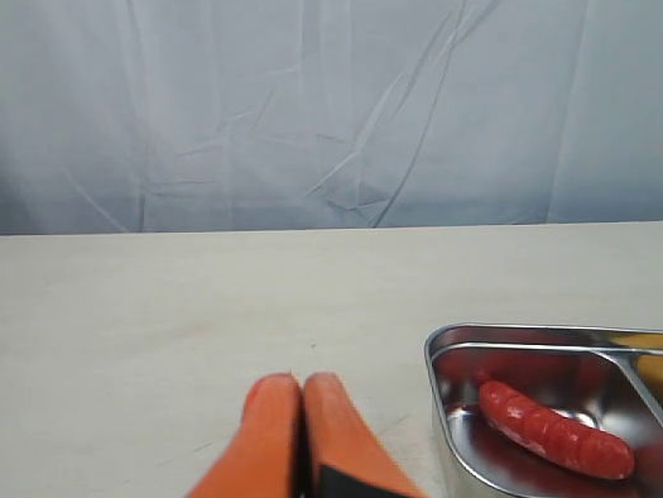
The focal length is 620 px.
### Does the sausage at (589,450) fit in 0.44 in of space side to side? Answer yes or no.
no

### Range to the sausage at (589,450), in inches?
14.6 in

